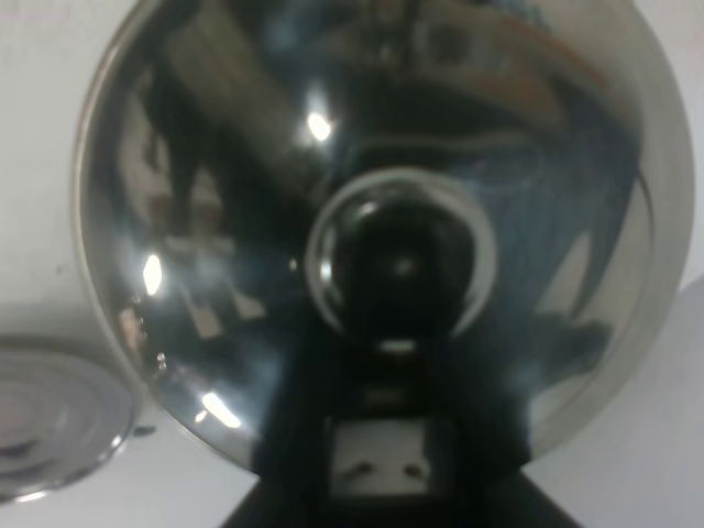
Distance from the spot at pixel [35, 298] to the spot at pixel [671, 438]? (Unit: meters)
0.340 metres.
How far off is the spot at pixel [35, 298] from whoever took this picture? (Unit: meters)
0.223 metres.
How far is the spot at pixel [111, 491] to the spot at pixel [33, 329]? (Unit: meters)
0.142 metres.
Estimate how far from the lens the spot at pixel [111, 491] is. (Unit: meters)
0.338 metres.
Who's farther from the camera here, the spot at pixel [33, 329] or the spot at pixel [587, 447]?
The spot at pixel [587, 447].
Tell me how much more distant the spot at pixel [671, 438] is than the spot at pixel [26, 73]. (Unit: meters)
0.213 metres.
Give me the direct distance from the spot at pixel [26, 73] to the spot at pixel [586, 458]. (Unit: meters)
0.348 metres.
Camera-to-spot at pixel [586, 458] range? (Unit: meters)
0.391 metres.
